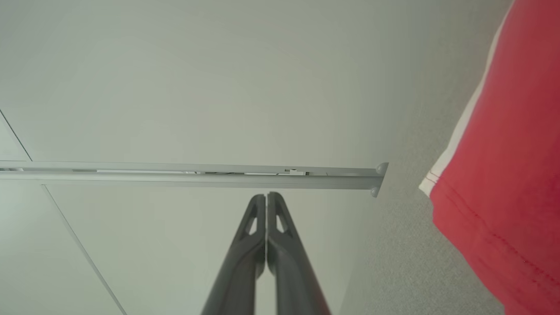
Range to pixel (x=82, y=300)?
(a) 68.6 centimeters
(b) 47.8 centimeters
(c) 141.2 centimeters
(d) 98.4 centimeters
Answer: d
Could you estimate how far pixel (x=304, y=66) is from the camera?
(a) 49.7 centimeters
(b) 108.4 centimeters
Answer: a
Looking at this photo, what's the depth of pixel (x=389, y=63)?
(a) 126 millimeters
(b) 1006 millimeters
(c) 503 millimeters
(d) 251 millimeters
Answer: c
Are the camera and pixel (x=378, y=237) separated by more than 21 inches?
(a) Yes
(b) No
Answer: b
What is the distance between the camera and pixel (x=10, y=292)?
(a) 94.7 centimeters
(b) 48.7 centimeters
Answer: a
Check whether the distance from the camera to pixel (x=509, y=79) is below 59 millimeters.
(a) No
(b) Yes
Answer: a
